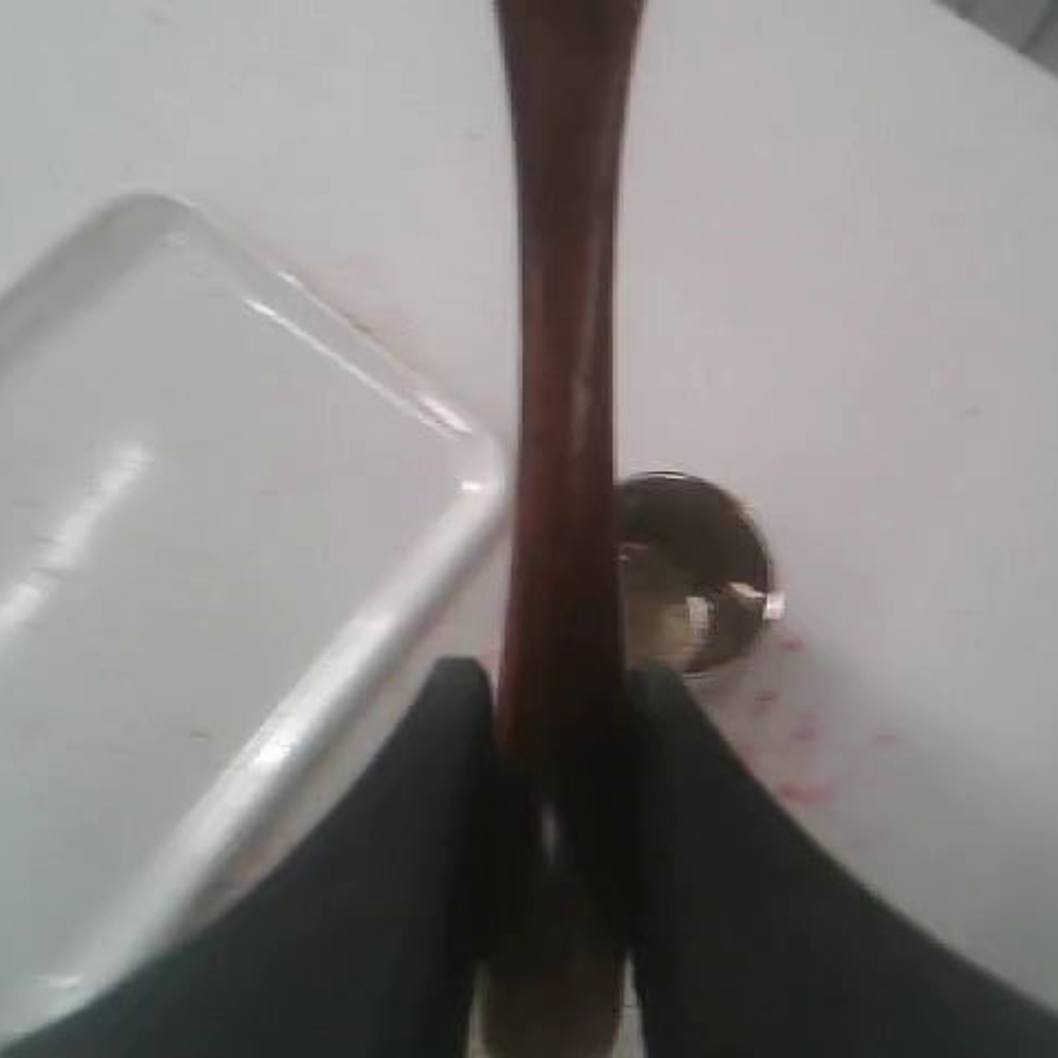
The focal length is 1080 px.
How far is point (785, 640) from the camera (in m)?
0.417
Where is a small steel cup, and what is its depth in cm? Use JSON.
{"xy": [702, 600], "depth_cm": 35.7}
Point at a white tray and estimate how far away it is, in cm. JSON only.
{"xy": [173, 512], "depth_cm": 40.6}
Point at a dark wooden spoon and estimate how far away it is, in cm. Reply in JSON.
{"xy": [560, 942], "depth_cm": 10.6}
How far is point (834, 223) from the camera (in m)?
0.496
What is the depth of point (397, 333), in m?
0.445
